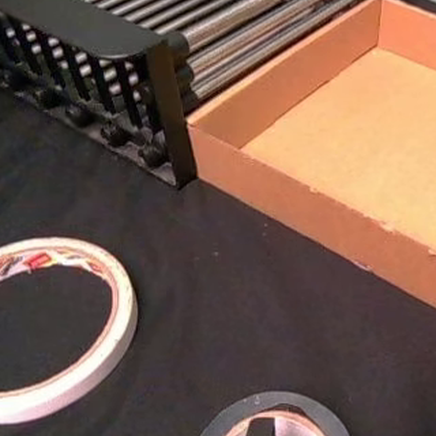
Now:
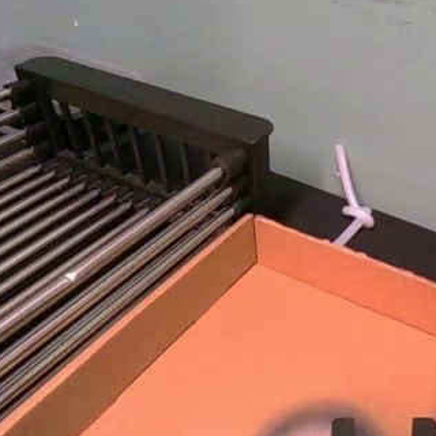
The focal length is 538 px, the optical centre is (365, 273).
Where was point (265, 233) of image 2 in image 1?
[389, 14]
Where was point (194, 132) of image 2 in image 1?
out of view
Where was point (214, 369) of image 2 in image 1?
[348, 112]
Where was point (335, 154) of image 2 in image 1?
out of view
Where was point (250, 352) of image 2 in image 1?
[376, 104]
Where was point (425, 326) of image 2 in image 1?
out of view
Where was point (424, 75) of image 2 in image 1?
out of view
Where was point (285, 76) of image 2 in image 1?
out of view
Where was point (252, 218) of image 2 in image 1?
out of view
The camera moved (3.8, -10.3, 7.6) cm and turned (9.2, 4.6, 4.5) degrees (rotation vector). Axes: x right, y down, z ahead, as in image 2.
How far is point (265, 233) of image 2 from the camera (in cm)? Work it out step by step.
Same point in image 1: (389, 14)
Lens distortion: small
Corrected for the turn = (389, 14) rotated by (-9.2, -4.6, -4.5) degrees = (330, 114)
Parallax in y = 114 - 233 = -119 px
Pixels from centre = 114 - 273 = -159 px
Depth = (focal length × move down - pixels from centre × move ahead) / parallax = (538 × (-10.3) - (-159) × 7.6) / (-119) = (-5541.4 - (-1208.4)) / (-119) = -4333 / (-119) = 36.4 cm
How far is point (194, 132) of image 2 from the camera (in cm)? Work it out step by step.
Same point in image 1: out of view, so can't triangulate
Estimated depth ≈ 33.8 cm
